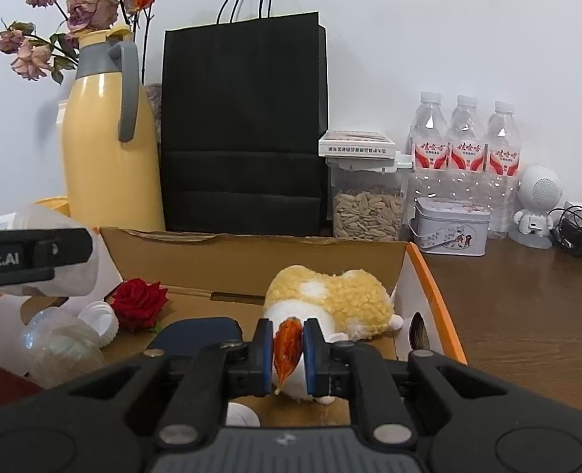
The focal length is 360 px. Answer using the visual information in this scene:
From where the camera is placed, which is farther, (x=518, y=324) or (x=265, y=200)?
(x=265, y=200)

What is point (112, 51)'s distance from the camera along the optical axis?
37.7 centimetres

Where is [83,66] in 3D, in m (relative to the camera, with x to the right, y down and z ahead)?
(-0.275, -0.228, 0.389)

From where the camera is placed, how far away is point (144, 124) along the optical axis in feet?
1.42

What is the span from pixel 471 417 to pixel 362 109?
57.1cm

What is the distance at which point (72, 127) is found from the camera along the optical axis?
0.40 meters

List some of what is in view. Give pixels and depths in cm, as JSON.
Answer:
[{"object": "box", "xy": [435, 295], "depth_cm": 22.3}]

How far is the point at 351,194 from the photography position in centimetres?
49.2

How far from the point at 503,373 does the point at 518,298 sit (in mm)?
152

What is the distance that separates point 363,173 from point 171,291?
0.935ft

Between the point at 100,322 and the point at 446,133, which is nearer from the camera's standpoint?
the point at 100,322

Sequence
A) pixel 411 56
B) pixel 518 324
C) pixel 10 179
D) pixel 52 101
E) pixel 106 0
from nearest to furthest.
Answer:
pixel 518 324 < pixel 106 0 < pixel 411 56 < pixel 52 101 < pixel 10 179

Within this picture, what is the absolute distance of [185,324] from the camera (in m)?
0.27

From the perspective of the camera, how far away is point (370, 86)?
1.806ft

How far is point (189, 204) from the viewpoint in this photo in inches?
21.84

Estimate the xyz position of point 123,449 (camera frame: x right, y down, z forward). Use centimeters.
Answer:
(-2.7, 3.5, 4.7)

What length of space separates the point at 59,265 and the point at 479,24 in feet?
2.12

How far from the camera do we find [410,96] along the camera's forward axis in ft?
1.78
